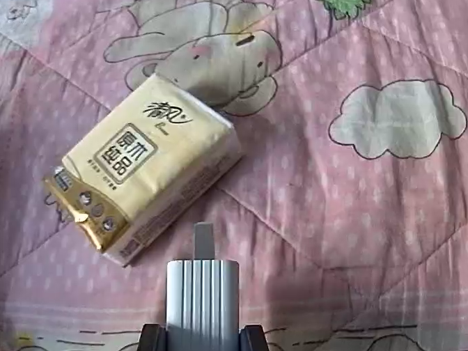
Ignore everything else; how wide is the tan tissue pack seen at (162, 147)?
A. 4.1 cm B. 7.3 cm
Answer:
B. 7.3 cm
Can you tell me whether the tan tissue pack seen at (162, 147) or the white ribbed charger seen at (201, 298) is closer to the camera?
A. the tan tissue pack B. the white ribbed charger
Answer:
B. the white ribbed charger
